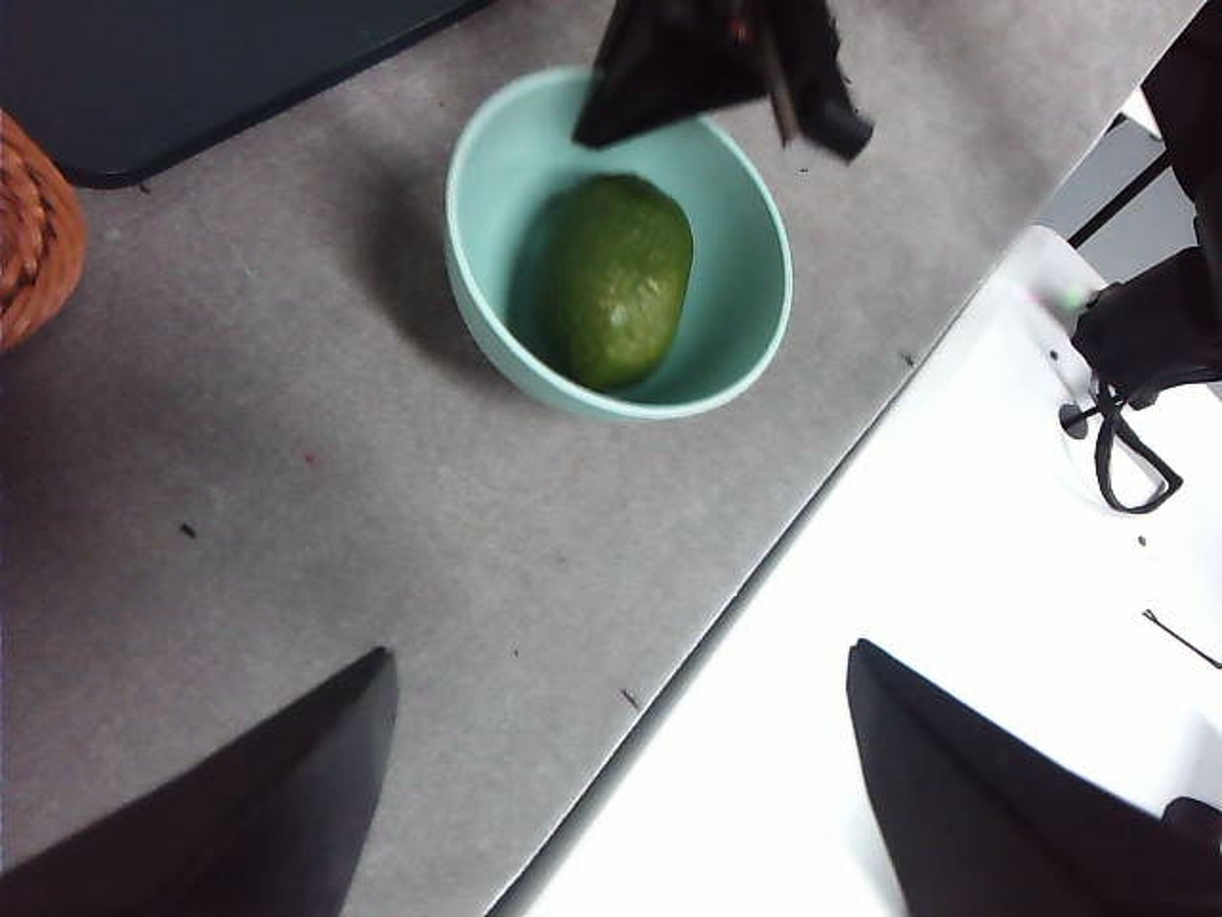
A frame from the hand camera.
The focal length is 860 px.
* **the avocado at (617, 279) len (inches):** 3.1
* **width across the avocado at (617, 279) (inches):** 2.0
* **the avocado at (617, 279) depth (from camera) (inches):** 12.1
